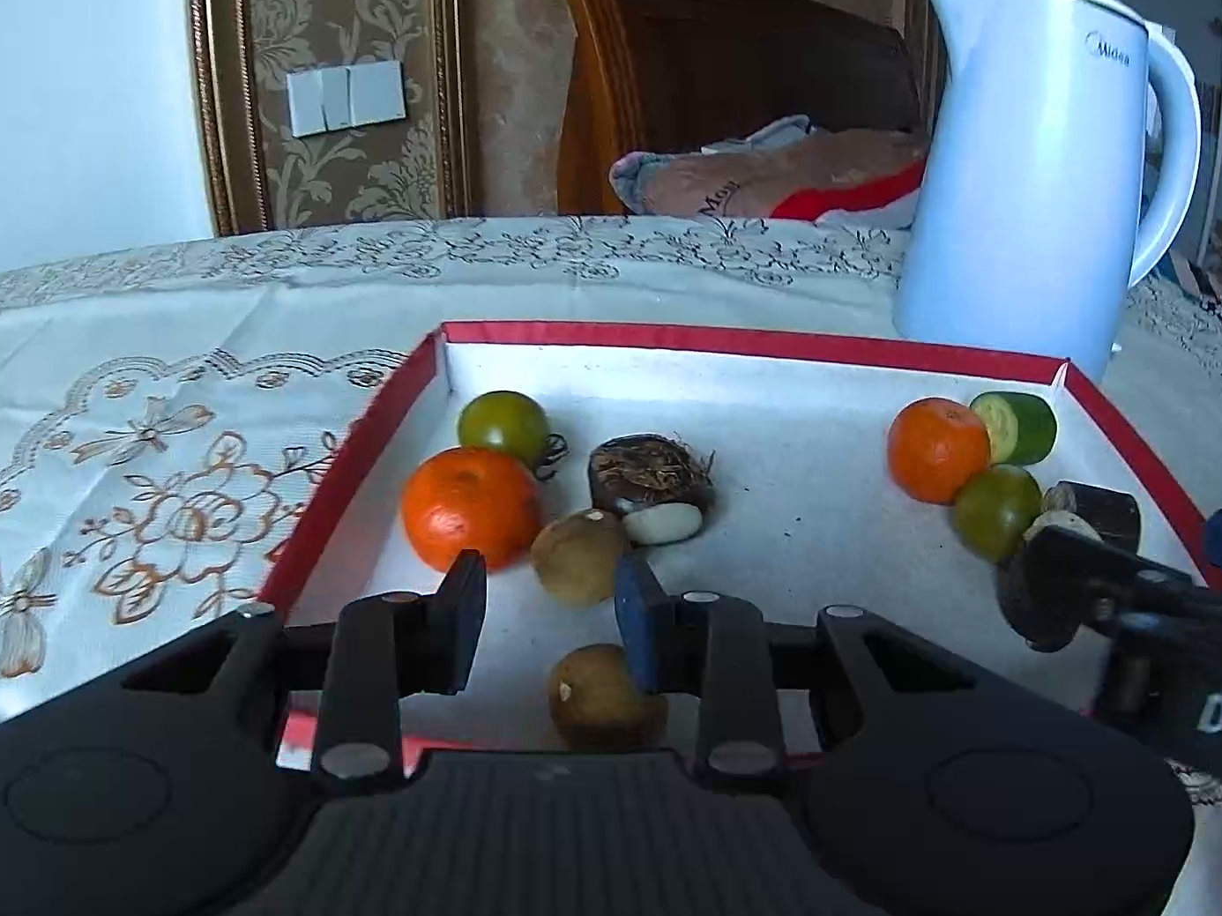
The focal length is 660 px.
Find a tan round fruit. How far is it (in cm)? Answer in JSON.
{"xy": [580, 559], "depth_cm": 18.3}
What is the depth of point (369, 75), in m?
0.83
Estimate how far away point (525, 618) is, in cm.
19.3
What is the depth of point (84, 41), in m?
0.59
